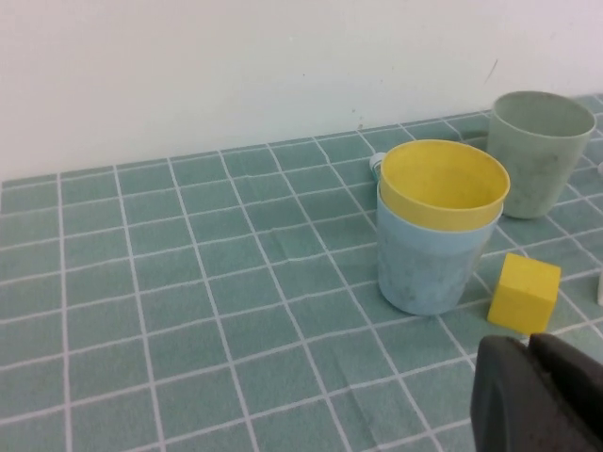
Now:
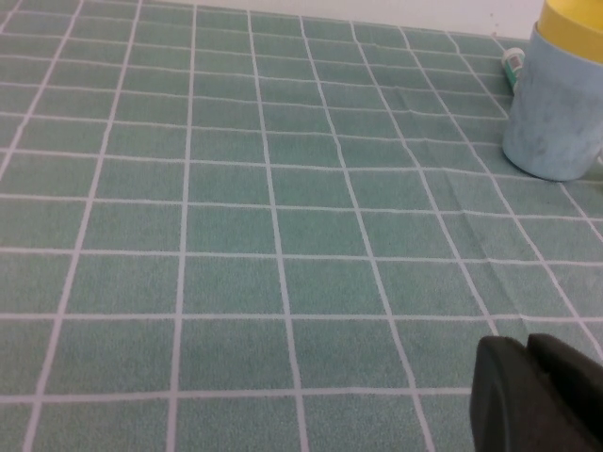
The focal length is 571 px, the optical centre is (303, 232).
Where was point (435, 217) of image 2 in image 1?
[324, 402]
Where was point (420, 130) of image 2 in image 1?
[301, 283]
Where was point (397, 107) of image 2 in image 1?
[276, 258]
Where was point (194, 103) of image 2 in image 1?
[68, 316]
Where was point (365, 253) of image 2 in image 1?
out of view
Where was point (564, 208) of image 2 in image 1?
[444, 348]
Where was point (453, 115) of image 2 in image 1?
[331, 252]
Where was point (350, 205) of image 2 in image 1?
[240, 414]
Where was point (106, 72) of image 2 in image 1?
out of view
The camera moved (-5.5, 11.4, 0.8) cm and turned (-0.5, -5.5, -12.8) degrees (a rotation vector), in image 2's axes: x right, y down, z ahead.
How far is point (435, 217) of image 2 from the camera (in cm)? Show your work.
Match in image 1: (324, 402)
Lens distortion: small
Corrected for the turn = (324, 402) rotated by (0.5, 5.5, 12.8) degrees = (341, 404)
Parallax in y = 404 − 217 = 187 px
Pixels from centre = 404 − 232 = 172 px
Depth = (focal length × move down − pixels from centre × move ahead) ÷ parallax = (571 × 11.4 − 172 × 0.8) ÷ 187 = (6509.4 − 137.6) ÷ 187 = 6371.8 ÷ 187 = 34.1 cm
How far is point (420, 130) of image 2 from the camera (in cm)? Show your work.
Match in image 1: (301, 283)
Lens distortion: small
Corrected for the turn = (301, 283) rotated by (0.5, 5.5, 12.8) degrees = (345, 283)
Parallax in y = 283 − 130 = 153 px
Pixels from centre = 283 − 232 = 51 px
Depth = (focal length × move down − pixels from centre × move ahead) ÷ parallax = (571 × 11.4 − 51 × 0.8) ÷ 153 = (6509.4 − 40.8) ÷ 153 = 6468.6 ÷ 153 = 42.3 cm
